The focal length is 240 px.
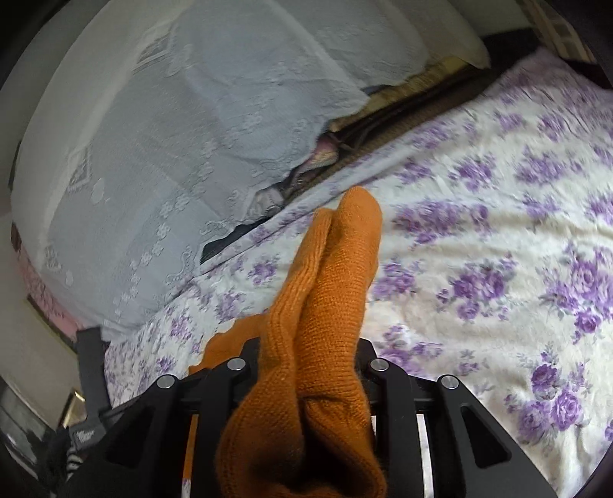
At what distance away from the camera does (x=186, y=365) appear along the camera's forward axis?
32.6cm

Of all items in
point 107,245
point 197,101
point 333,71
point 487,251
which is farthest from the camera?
point 107,245

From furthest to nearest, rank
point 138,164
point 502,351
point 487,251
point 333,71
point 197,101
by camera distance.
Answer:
point 138,164
point 197,101
point 333,71
point 487,251
point 502,351

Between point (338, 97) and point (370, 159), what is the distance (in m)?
0.18

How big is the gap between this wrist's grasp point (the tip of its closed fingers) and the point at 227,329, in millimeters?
243

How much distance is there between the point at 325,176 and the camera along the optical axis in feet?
1.66

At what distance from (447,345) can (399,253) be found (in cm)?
10.9

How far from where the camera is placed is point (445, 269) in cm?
16.9

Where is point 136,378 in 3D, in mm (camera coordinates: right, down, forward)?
(-403, 275, 390)

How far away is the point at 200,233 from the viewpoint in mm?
595

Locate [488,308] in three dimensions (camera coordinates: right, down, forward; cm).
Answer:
(12.0, 3.2, 12.1)

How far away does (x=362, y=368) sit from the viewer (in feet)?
0.25

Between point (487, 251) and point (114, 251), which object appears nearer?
point (487, 251)

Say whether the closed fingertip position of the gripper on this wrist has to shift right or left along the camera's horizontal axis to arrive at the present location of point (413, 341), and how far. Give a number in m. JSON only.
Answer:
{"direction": "right", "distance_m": 0.074}

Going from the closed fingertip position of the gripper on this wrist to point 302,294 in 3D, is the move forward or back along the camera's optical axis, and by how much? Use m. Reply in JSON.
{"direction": "back", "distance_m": 0.046}

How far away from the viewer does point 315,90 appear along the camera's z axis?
1.259ft

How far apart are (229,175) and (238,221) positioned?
12.1 cm

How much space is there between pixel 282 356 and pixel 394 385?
0.04 meters

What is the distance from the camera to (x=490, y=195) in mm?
175

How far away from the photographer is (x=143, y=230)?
56.7 cm

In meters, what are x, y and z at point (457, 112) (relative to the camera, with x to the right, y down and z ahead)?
(0.208, -0.206, 0.231)

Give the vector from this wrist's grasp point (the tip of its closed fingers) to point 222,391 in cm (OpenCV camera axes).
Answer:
(-2.8, 0.4, -6.7)

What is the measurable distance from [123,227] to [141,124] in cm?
31.1

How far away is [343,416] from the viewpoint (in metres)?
0.06

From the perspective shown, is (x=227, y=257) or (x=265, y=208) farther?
(x=265, y=208)

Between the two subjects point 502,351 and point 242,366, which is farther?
point 502,351

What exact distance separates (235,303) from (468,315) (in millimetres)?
315
